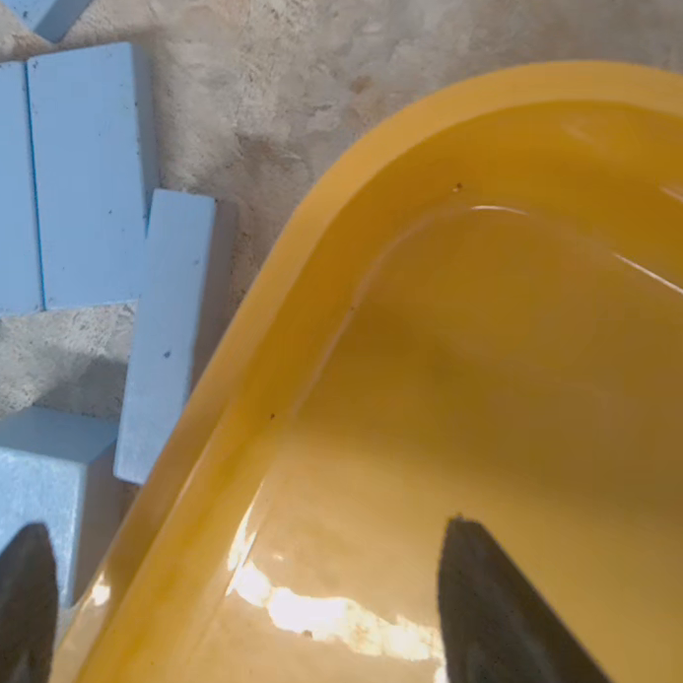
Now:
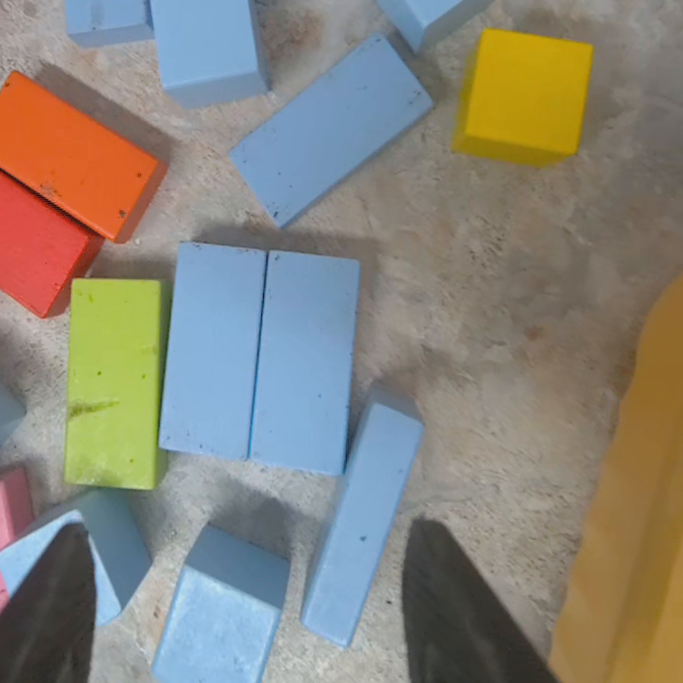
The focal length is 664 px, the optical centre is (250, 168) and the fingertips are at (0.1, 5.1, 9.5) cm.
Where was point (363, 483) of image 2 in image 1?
[153, 286]
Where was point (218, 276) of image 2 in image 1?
out of view
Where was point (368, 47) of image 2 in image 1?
out of view
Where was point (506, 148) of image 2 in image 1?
out of view
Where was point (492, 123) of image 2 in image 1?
out of view
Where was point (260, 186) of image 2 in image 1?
out of view
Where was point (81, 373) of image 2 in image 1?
out of view
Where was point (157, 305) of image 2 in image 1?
out of view
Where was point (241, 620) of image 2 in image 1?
[43, 488]
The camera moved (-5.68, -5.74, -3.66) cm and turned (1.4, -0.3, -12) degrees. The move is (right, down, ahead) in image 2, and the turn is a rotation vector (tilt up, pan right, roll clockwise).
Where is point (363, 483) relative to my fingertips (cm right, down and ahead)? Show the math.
Same point in image 1: (153, 286)
Lens distortion: small
Without the rotation = (153, 286) rotated by (-1.4, 0.3, 12) degrees = (132, 280)
Disparity in x = 132 − 363 = -231 px
Pixels from centre = 132 − 250 = -118 px
Depth = (focal length × move right − pixels from centre × move ahead) / disparity = (664 × (-5.68) − (-118) × (-3.66)) / (-231) = (-3771.52 − 431.88) / (-231) = -4203.4 / (-231) = 18.2 cm
Right of the camera ≈ 3.1 cm
Down from the camera ≈ 8.0 cm
Offset = (right, down, depth) − fingertips = (3.1, 8.0, 18.2) − (0.1, 5.1, 9.5) = (3.0, 2.9, 8.7) cm
If I closed now, would that point be between the fingertips? no
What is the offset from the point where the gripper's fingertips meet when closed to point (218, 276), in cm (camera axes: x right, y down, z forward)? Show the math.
Same point in image 1: out of view, so can't triangulate
Depth ≈ 21.1 cm
Right of the camera ≈ -1.0 cm
Down from the camera ≈ 3.2 cm
Offset = (right, down, depth) − fingertips = (-1.0, 3.2, 21.1) − (0.1, 5.1, 9.5) = (-1.1, -1.9, 11.6) cm
If I closed now, would that point be between the fingertips? no
